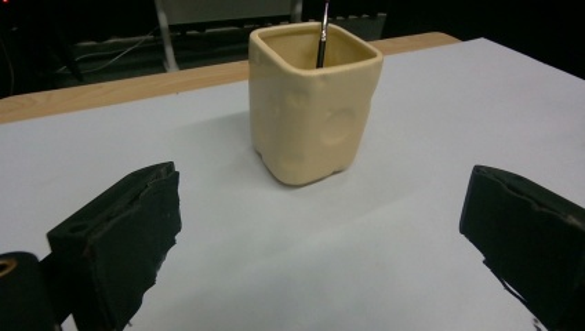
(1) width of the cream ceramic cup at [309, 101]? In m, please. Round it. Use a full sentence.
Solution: The breadth of the cream ceramic cup at [309, 101] is about 0.10 m.
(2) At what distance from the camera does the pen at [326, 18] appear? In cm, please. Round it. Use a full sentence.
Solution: The pen at [326, 18] appears at a camera distance of 25 cm.
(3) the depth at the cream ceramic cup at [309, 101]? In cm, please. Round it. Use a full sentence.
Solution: Looking through the camera, the cream ceramic cup at [309, 101] is about 20 cm away.
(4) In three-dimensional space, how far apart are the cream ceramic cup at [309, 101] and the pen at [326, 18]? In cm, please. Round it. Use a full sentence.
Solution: Taking depth into account, the cream ceramic cup at [309, 101] and the pen at [326, 18] are 10 cm apart.
